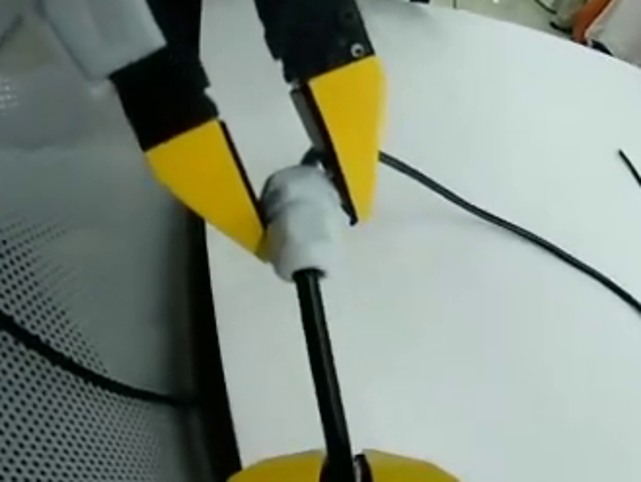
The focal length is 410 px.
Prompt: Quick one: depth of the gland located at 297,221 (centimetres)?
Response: 10.7cm

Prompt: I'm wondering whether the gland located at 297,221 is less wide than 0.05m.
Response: yep

